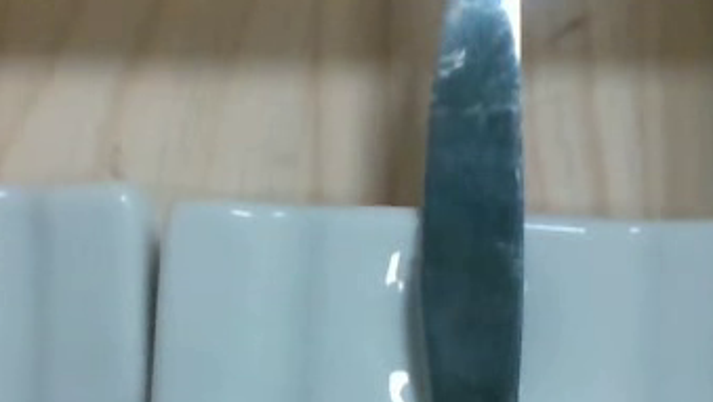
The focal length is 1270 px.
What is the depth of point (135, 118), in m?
0.260
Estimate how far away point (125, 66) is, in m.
0.262
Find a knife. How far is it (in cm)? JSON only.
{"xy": [474, 158], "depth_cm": 23.3}
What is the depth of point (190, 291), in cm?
22.7
